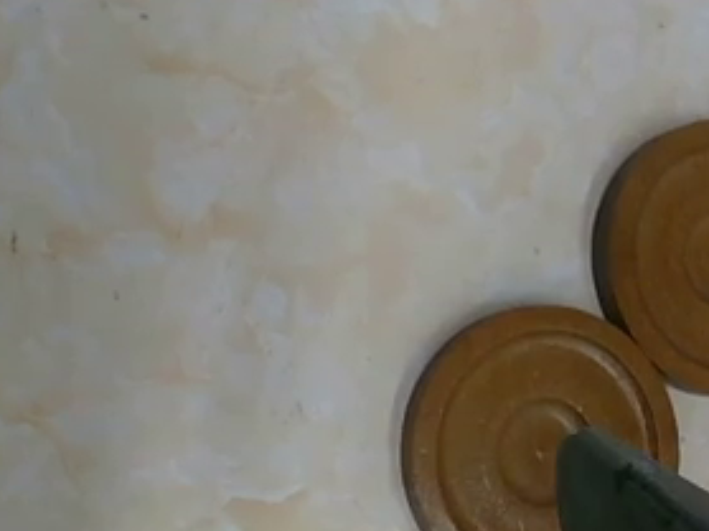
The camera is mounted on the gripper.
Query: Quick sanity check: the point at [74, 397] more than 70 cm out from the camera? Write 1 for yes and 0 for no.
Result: 0
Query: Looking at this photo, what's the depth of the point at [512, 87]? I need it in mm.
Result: Approximately 392 mm.
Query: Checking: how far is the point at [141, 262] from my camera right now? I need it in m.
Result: Approximately 0.337 m.
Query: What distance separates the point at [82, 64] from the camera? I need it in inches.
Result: Approximately 13.3 in.
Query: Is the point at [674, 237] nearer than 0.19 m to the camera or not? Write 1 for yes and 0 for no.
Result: 0
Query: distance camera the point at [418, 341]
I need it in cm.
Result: Approximately 36.7 cm.
